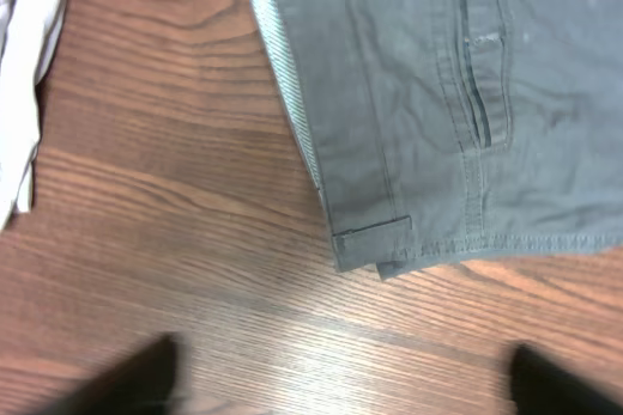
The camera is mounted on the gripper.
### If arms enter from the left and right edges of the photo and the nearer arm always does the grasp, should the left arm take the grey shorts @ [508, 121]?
No.

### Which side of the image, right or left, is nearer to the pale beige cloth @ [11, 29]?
Left.

